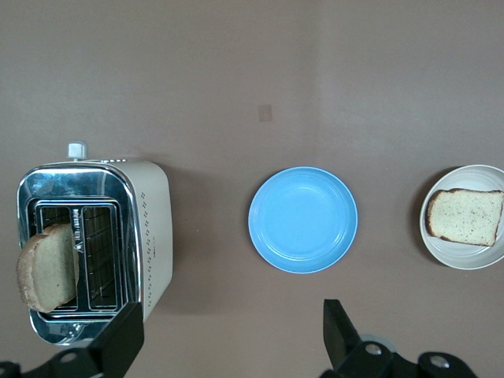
tool tip to the blue plate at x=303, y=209 (centimetres): 41.4
the toaster left/right from fingers (centimetres; count left as positive): 16.6
end effector to the toaster axial (centimetres): 22.1
